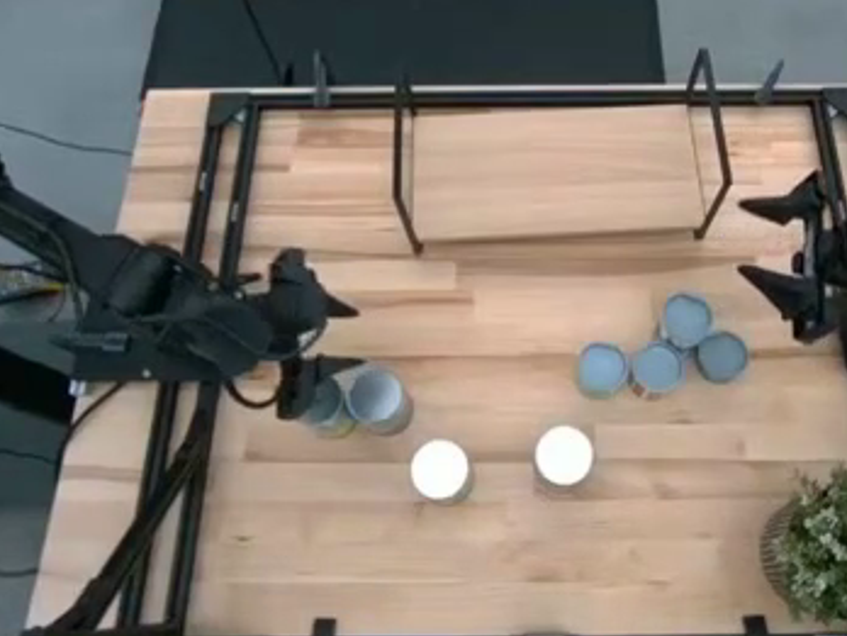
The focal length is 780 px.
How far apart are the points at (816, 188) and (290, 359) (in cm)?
58.0
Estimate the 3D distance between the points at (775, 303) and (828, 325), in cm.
6.5
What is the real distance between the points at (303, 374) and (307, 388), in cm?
1.6
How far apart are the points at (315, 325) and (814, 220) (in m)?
0.530
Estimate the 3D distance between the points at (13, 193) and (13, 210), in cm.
1.7
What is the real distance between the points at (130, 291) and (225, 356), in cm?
10.9
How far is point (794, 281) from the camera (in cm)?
77.6
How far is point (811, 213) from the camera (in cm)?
83.3
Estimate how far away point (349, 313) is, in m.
0.891
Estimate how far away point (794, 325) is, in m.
0.804
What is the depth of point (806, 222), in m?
0.827
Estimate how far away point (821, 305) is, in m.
0.756
